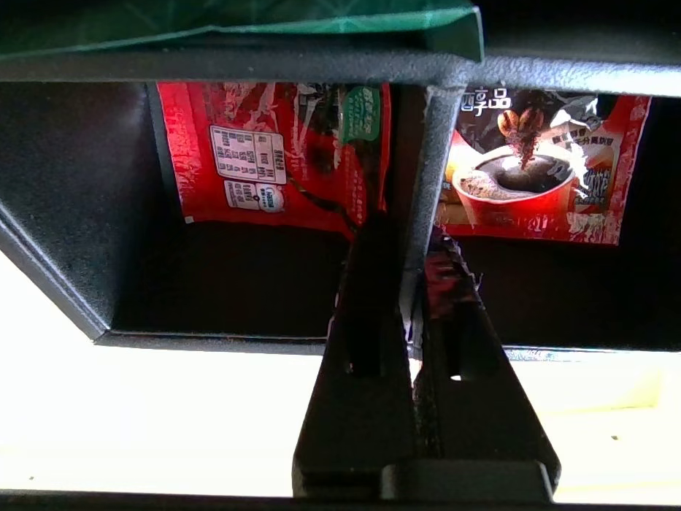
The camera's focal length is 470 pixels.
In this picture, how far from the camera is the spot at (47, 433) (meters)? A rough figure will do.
About 0.37 m.
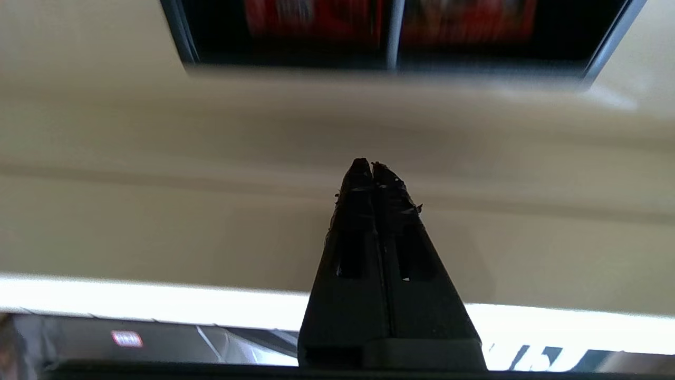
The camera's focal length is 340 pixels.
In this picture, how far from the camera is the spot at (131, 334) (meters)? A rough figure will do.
About 0.40 m.
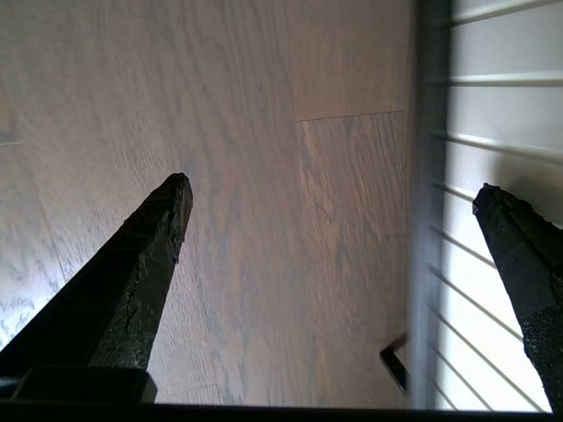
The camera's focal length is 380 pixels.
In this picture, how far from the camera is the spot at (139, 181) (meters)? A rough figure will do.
About 0.39 m.
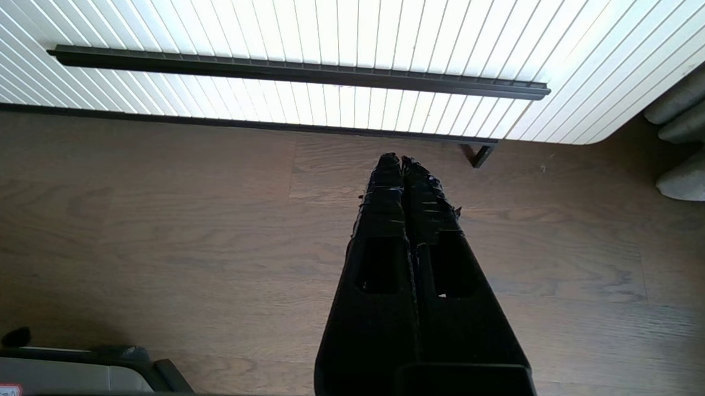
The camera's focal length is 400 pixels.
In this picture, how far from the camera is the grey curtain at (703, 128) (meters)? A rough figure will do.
About 0.68 m.
